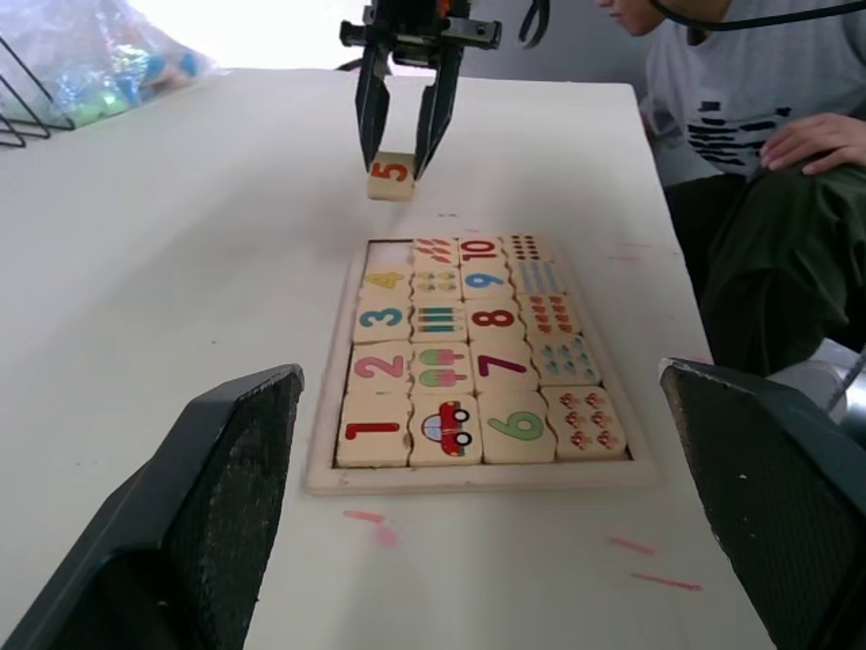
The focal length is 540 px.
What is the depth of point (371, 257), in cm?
33.3
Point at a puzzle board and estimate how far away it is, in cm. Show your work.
Position in the image: (470, 379)
Endpoints: (327, 368), (608, 359)
Span in pixels = sqrt((608 - 327)**2 + (368 - 359)**2) = 281 px
Physical span ~ 13.1 cm
Depth = focal length * physical span / span in pixels = 540 * 13.1 / 281 = 25.2 cm
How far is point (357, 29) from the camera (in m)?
0.321
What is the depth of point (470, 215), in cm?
38.6
